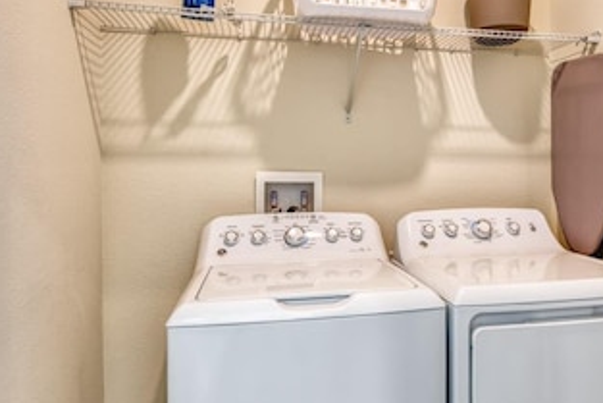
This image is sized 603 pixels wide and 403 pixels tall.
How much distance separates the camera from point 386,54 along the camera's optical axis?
189 centimetres

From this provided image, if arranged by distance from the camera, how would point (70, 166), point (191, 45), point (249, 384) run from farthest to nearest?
1. point (191, 45)
2. point (70, 166)
3. point (249, 384)

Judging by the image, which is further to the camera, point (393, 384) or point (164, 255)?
point (164, 255)

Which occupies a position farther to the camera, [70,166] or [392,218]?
[392,218]

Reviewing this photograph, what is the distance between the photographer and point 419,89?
1.91 m

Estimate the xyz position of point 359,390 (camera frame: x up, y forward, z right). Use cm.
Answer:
(-45, 117, 15)

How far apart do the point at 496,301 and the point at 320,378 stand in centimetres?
48

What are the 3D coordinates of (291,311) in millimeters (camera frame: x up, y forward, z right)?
(-258, 1166, -10)

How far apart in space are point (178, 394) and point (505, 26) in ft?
5.29

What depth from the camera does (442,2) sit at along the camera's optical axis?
188cm

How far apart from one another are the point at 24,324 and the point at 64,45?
0.77 metres

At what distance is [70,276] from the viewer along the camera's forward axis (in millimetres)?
1530

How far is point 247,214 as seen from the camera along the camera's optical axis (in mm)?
1786

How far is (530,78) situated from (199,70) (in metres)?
1.37

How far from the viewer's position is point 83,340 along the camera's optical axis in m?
1.66

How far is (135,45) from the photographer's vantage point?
1826mm

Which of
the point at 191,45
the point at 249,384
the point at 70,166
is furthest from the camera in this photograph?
the point at 191,45

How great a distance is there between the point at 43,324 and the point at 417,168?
1339 mm

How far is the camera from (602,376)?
1.17 m

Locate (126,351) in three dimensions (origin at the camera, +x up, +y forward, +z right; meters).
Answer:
(-0.54, 1.90, -0.61)

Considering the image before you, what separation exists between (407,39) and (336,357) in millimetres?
1294

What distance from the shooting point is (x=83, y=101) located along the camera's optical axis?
65.1 inches

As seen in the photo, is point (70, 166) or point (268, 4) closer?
point (70, 166)
